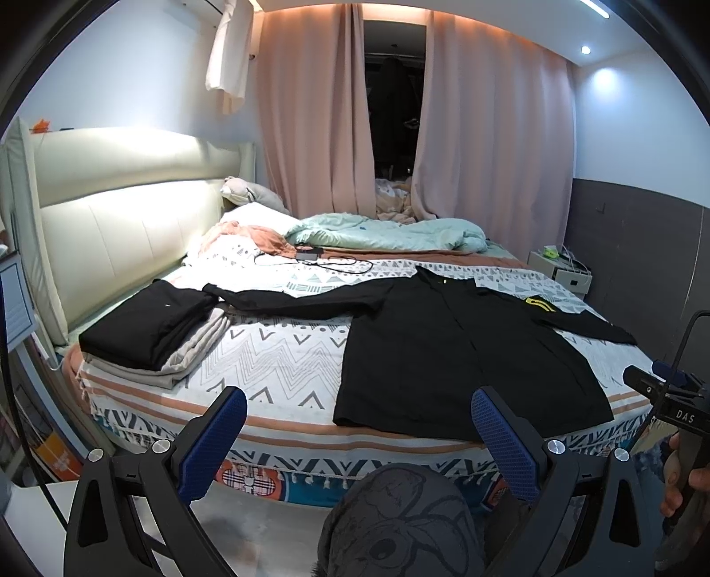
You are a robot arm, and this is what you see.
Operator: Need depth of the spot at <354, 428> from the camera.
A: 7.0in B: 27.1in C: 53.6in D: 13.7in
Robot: D
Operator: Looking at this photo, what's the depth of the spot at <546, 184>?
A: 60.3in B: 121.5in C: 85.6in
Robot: A
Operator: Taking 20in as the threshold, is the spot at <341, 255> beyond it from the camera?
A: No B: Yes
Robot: B
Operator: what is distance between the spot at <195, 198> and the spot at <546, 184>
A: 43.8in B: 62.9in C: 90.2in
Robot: C
